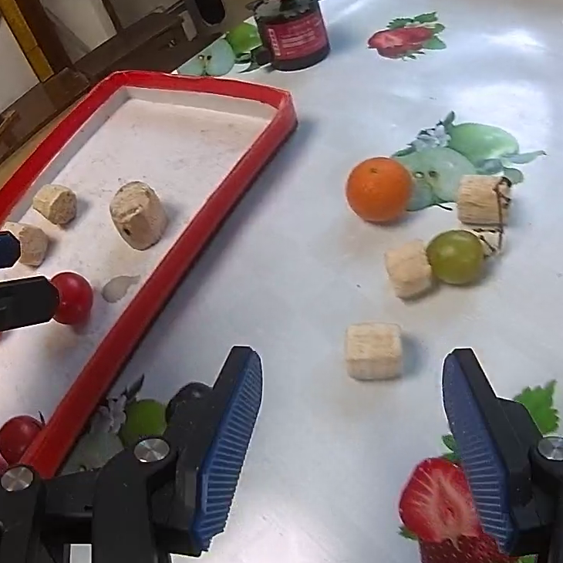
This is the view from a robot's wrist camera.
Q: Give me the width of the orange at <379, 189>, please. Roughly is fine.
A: Approx. 0.04 meters
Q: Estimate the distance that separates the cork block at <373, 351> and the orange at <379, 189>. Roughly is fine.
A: Approx. 0.09 meters
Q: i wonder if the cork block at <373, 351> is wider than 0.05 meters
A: No
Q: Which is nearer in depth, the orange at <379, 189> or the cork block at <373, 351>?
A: The cork block
